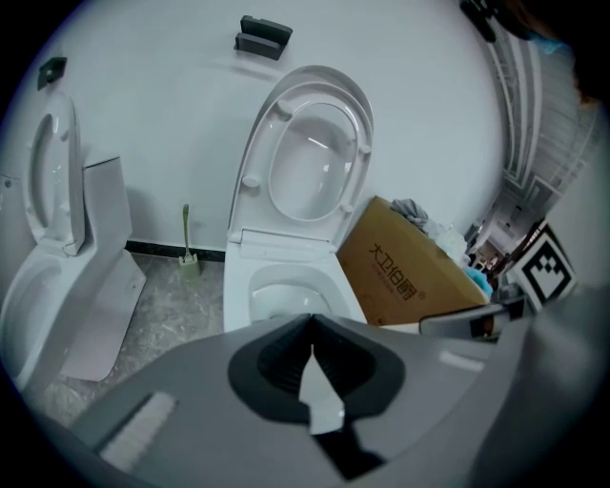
Distance (the small green brush located at (x=188, y=252), the spot at (x=205, y=315)) ... 332mm
Distance (the spot at (x=420, y=154), the spot at (x=395, y=320)) ... 977mm
Distance (the spot at (x=353, y=124), the spot at (x=210, y=285)) ... 913mm
Distance (the spot at (x=423, y=173), the spot at (x=295, y=291)) ... 1094mm
the spot at (x=205, y=315) camera depth ... 545mm
camera depth of the spot at (x=353, y=124) ... 311mm
